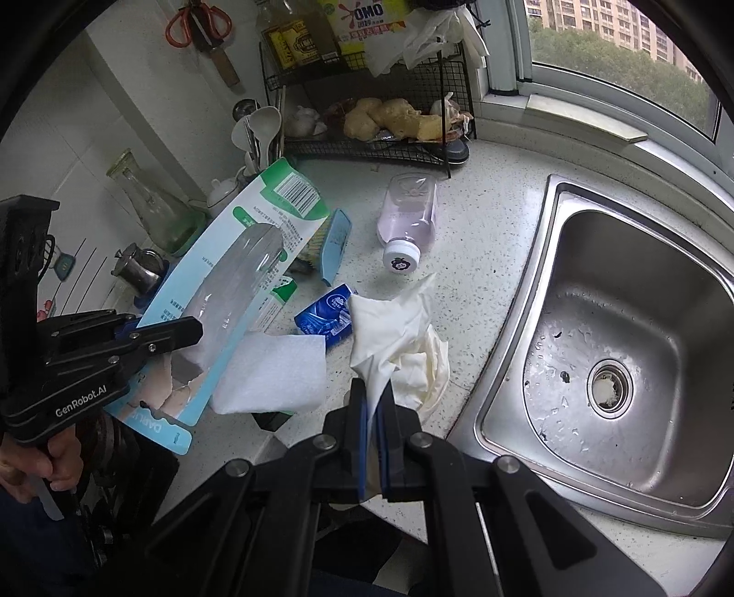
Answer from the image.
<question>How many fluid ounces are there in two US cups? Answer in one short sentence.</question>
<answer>Two US cups hold 16 US fluid ounces.</answer>
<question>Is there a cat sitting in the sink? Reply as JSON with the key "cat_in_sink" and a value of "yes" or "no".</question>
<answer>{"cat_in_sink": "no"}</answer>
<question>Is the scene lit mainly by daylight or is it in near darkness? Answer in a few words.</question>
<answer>Mainly by daylight</answer>
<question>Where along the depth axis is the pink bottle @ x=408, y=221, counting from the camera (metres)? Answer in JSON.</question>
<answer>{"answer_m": 0.300}</answer>
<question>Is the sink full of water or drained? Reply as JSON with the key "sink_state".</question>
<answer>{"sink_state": "drained"}</answer>
